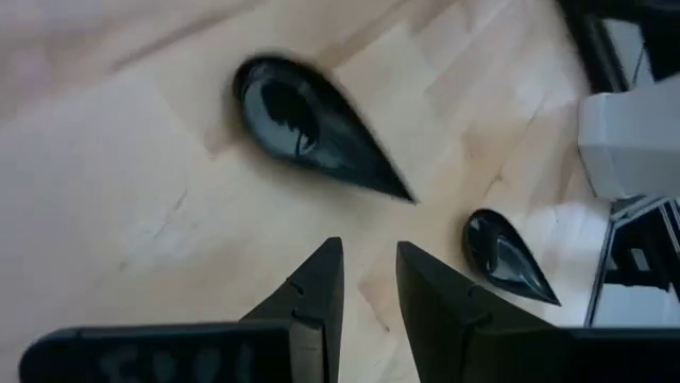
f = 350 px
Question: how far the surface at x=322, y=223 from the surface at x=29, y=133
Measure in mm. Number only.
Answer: 109

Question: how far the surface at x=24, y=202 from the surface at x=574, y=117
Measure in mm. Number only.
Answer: 452

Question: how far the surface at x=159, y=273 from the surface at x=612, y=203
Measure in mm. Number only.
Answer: 485

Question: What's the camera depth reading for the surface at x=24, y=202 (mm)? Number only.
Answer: 101

